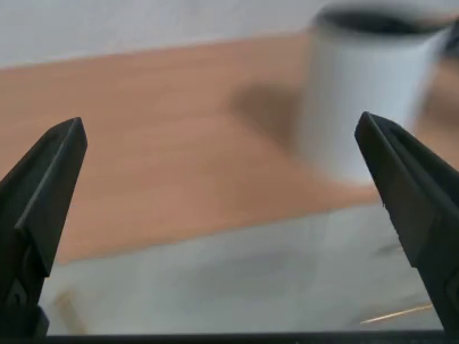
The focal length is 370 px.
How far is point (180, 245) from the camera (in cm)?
47.3
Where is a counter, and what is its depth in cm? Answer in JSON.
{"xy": [117, 151], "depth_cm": 58.2}
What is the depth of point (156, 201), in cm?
49.2
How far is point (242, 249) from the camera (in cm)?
51.4
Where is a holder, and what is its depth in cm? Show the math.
Location: (361, 94)
Edges: (341, 180), (386, 7)
Apparent span = sqrt((386 - 341)**2 + (180 - 7)**2) = 179 px
Physical span ~ 23.0 cm
Distance = focal length * physical span / apparent span = 370 * 23.0 / 179 = 47.5 cm
